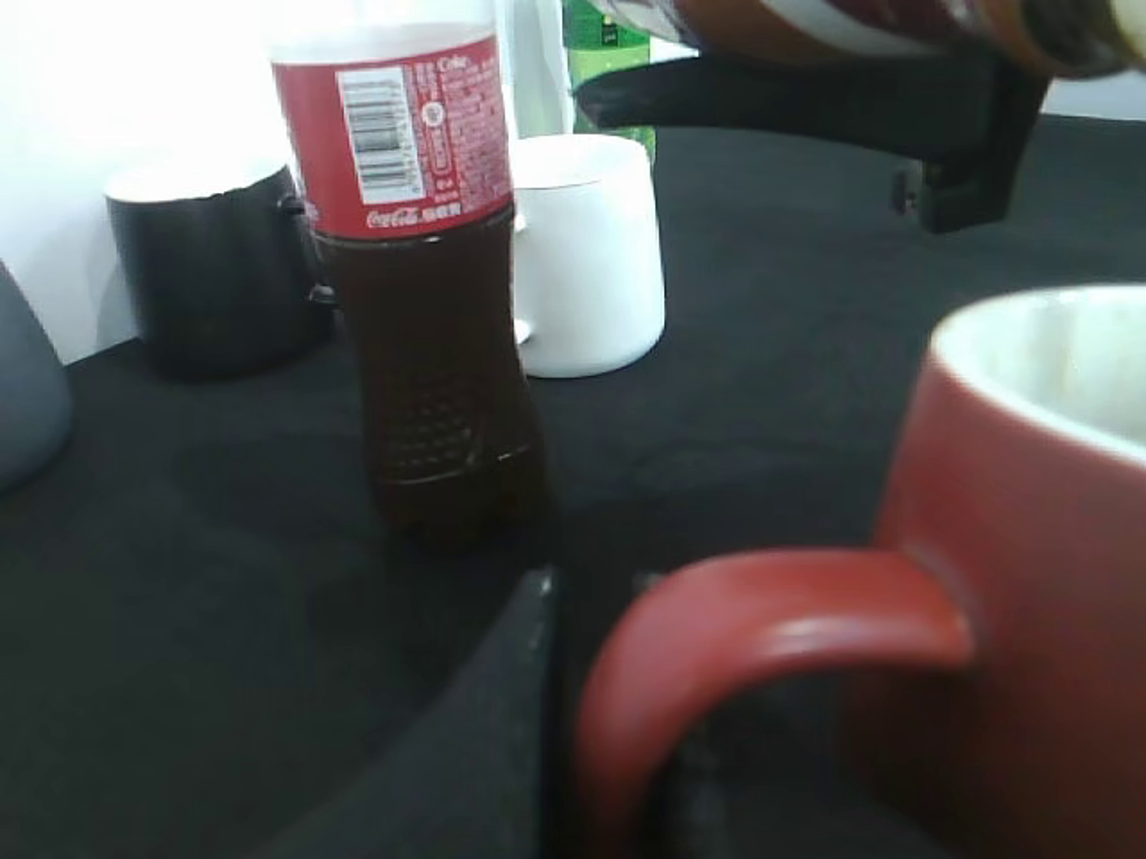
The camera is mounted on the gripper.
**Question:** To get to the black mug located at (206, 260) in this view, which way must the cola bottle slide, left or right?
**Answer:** Left.

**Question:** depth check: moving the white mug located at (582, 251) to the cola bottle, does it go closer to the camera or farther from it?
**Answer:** Closer.

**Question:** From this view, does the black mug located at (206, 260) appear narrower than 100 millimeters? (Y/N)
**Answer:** Y.

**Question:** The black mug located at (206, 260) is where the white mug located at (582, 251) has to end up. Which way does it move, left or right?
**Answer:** Left.

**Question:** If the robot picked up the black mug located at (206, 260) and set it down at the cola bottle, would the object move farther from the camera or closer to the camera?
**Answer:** Closer.

